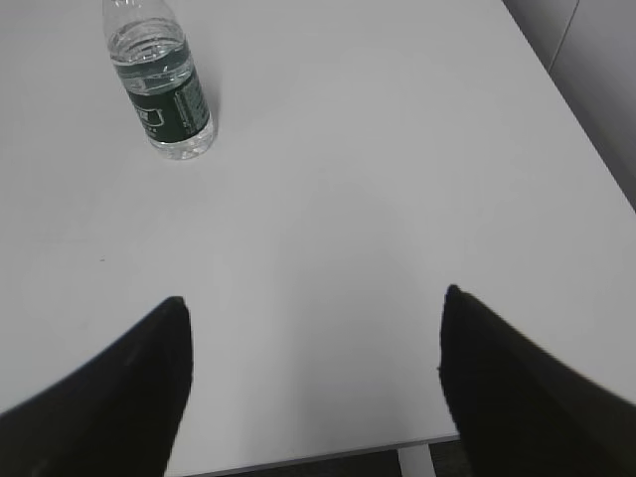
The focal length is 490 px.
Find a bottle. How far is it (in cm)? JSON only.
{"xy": [160, 83], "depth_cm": 37.7}
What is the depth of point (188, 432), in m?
0.313
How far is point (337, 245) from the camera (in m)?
0.390
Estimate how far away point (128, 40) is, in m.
0.356
